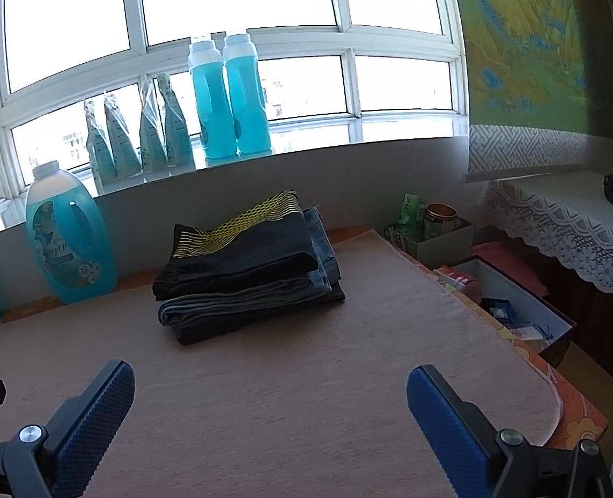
* **camera proximity the point at (500,403) vs the point at (266,325):** The point at (500,403).
* **range delta the point at (236,216) minus the point at (234,414):** 351 millimetres.
* **the point at (234,343) distance to camera:** 402 millimetres.
* **viewer distance to the point at (45,146):** 1045 millimetres.
* **the point at (209,224) ↔ the point at (234,343) distance:** 307 millimetres.
* **the point at (209,224) z-depth:** 638 millimetres.
* **the point at (45,146) distance from the point at (234,414):** 1414 millimetres.
